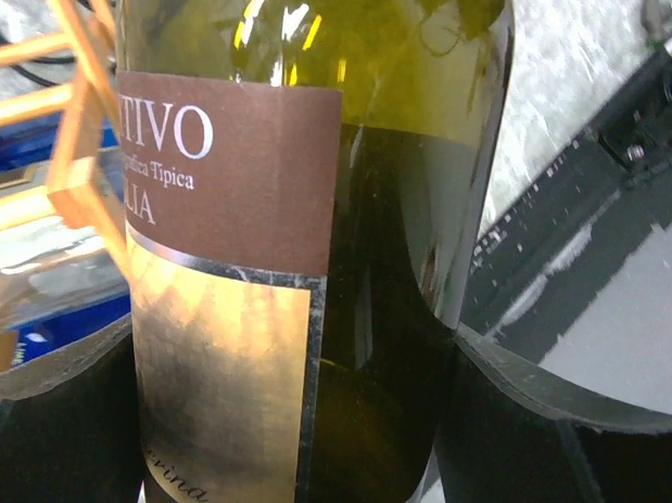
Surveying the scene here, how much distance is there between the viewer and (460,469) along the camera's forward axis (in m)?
0.108

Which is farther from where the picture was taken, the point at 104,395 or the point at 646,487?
the point at 104,395

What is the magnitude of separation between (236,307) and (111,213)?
13.8 centimetres

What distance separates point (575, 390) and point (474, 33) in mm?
62

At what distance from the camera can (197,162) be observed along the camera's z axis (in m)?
0.068

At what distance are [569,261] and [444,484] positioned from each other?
38.4 cm

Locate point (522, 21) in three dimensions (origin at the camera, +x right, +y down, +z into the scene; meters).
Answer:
(0.179, -0.222, 0.458)

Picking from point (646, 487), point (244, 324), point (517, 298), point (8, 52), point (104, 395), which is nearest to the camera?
point (646, 487)

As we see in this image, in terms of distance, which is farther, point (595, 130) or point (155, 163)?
point (595, 130)

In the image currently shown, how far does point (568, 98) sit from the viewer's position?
0.460 meters

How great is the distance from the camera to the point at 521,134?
17.82 inches

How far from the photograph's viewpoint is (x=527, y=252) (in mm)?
446

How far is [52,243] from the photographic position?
0.766ft

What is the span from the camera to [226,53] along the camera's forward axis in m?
0.063

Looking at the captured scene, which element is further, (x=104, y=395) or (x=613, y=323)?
(x=613, y=323)

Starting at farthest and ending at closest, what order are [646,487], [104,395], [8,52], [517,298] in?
[517,298] > [8,52] > [104,395] > [646,487]

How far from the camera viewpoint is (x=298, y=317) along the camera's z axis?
7.4 cm

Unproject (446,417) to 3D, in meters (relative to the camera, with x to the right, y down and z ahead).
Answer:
(0.027, 0.041, 0.117)

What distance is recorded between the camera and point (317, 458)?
85 millimetres

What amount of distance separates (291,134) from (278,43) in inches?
0.48

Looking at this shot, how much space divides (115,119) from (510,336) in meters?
0.369

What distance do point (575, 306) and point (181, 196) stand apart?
0.454m

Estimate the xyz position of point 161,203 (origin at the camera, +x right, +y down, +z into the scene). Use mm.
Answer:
(-27, -8, 72)
